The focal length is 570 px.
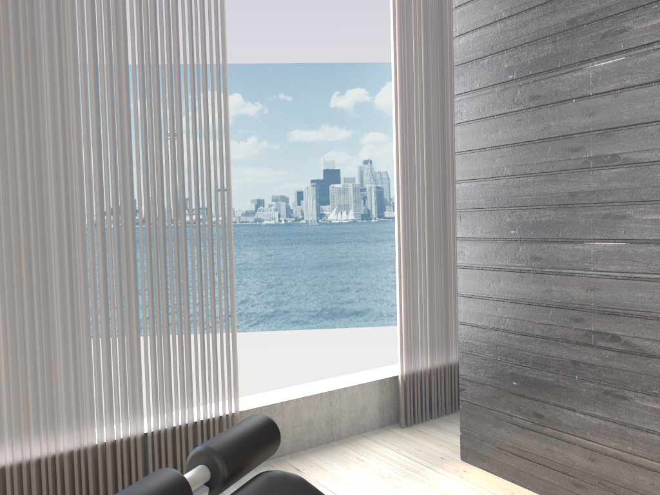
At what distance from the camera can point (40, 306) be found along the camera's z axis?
2.04 meters

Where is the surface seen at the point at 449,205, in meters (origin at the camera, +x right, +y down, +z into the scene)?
(0.66, -0.23, 3.17)

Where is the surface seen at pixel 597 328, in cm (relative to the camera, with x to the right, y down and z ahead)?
(95, 29, 202)

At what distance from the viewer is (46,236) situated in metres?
2.04

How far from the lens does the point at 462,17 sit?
8.10ft

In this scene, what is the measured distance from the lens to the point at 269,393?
283 centimetres

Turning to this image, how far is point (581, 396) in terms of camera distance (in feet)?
6.85

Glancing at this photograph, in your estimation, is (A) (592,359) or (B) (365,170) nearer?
(A) (592,359)

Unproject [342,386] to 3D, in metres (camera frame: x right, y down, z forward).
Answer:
(0.06, 0.71, 2.91)

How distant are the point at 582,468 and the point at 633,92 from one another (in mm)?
1340

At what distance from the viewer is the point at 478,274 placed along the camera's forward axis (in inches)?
97.0

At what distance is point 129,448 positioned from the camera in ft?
7.41

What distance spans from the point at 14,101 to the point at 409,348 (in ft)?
6.96

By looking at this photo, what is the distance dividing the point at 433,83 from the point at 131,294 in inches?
75.4

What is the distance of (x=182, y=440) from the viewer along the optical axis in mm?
2342

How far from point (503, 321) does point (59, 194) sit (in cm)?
180

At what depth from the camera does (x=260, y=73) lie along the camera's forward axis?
31.1 m

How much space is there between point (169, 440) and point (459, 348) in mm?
1302

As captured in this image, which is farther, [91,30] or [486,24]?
[486,24]

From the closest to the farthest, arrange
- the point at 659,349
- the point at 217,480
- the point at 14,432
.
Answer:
the point at 217,480, the point at 659,349, the point at 14,432

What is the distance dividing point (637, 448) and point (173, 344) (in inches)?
68.5

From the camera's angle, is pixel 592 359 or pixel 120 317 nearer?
pixel 592 359

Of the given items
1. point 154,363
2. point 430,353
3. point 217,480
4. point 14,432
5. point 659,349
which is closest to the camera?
point 217,480
